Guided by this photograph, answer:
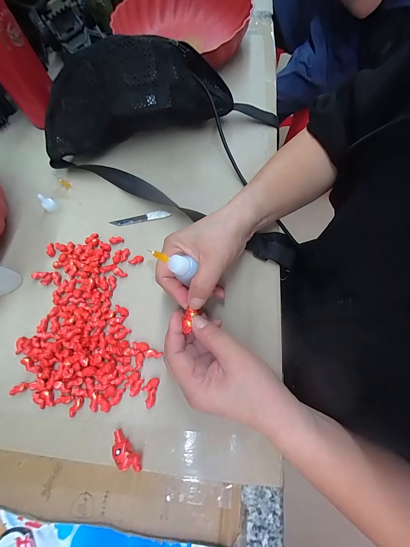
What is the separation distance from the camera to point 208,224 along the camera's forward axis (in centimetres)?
22.3

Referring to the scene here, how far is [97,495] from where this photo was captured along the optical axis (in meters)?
0.214

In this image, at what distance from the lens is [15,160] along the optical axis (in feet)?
1.125

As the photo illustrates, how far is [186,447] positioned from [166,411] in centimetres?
3.6

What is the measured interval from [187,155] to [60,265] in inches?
9.14

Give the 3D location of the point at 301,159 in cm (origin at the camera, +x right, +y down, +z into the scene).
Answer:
(11.1, -13.1, 26.9)

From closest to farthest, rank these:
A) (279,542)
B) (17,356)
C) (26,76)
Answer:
(279,542), (17,356), (26,76)

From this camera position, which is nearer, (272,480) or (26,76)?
(272,480)

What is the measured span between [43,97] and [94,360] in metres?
0.396

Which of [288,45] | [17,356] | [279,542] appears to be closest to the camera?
[279,542]

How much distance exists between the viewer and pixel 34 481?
219mm

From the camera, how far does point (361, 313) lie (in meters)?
0.189

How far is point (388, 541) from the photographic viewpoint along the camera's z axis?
0.587ft

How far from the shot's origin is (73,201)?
332 mm

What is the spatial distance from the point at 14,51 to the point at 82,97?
0.383ft

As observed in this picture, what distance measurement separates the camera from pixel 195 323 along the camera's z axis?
21.5cm

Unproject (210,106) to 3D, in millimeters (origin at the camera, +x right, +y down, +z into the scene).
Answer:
(7, -234, 325)

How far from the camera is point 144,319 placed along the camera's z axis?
10.63 inches

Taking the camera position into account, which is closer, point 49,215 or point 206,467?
point 206,467

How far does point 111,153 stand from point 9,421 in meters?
0.345

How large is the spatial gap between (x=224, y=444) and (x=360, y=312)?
6.68 inches

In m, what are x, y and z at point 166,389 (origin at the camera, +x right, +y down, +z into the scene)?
(-0.040, 0.118, 0.241)

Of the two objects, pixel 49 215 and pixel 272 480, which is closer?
pixel 272 480
